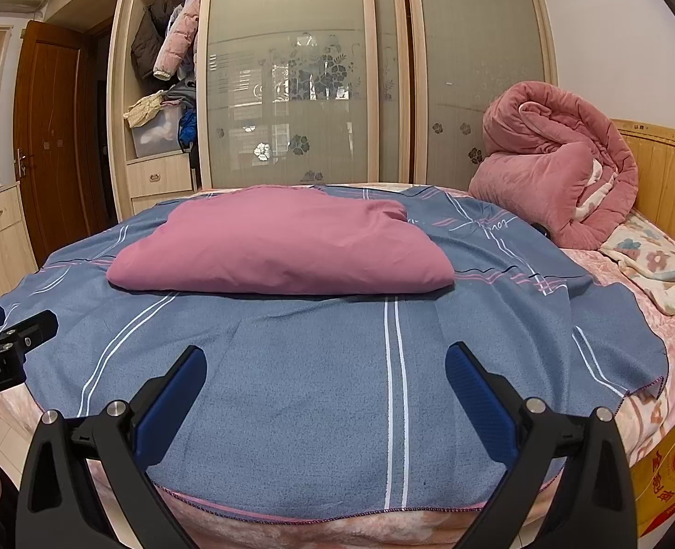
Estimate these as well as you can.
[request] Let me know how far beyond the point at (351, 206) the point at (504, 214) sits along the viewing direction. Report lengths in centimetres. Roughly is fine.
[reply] ~22 cm.
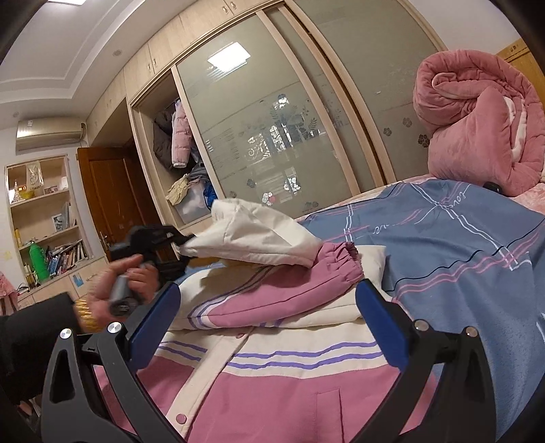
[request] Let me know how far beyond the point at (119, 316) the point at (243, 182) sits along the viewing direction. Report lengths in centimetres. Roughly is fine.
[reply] ~109 cm.
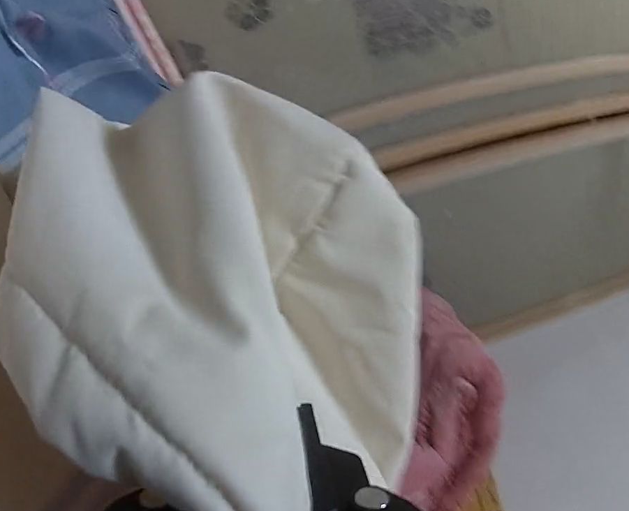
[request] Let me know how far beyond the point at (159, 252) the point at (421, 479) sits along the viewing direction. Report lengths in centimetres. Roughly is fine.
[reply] ~80 cm.
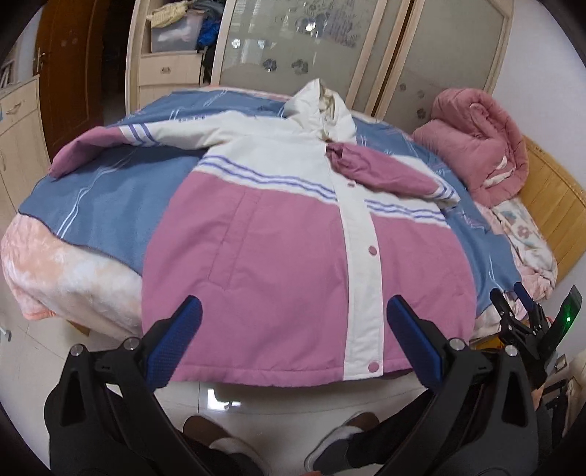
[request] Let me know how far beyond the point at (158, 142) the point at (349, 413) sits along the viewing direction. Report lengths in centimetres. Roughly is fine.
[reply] ~22 cm.
